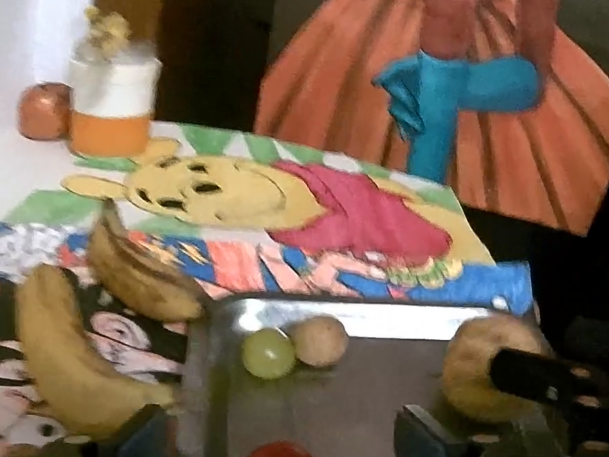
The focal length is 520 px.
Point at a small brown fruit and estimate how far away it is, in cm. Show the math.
Location: (322, 341)
Endpoints: (295, 350), (347, 333)
Size in the image = sqrt((347 - 295)**2 + (350 - 333)**2) = 55 px
True size ~ 2.8 cm
Distance = focal length * true size / size in the image = 520 * 2.8 / 55 = 26.5 cm
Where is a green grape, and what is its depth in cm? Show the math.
Location: (270, 354)
Endpoints: (241, 360), (294, 348)
Size in the image = sqrt((294 - 241)**2 + (360 - 348)**2) = 54 px
True size ~ 2.7 cm
Distance = focal length * true size / size in the image = 520 * 2.7 / 54 = 26.0 cm
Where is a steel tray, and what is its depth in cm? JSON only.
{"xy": [367, 316], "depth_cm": 29.1}
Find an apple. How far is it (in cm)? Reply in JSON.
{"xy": [45, 110], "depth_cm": 44.9}
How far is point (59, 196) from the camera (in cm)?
37.7
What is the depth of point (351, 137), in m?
0.744
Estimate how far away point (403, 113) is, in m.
0.713
